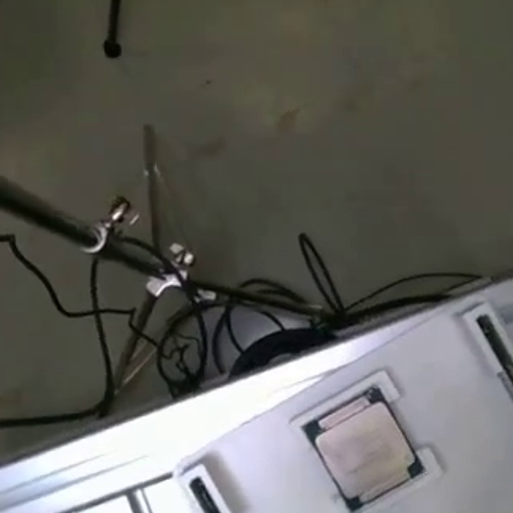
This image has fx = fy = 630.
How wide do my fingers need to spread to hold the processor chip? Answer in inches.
1.7
